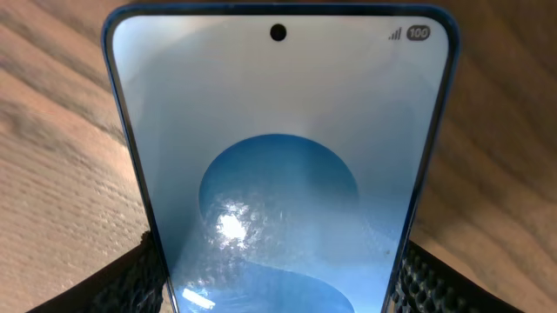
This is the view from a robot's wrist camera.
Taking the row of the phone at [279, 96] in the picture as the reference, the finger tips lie below it.
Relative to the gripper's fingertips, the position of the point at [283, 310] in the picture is lower.
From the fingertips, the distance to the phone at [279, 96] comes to 5.7 cm.
